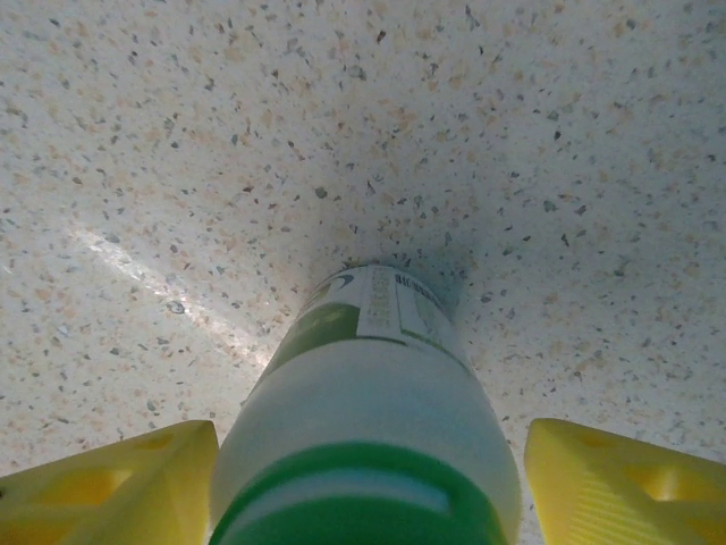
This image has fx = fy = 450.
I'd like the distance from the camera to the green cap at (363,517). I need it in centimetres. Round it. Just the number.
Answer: 5
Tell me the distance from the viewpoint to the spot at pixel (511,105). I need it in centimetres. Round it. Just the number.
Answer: 13
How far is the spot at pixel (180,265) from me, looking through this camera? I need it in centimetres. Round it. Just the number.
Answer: 14
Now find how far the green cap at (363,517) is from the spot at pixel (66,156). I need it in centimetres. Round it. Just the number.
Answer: 15
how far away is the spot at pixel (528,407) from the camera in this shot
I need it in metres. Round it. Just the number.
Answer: 0.15
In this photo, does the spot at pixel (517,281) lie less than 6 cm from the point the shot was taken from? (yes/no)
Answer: no
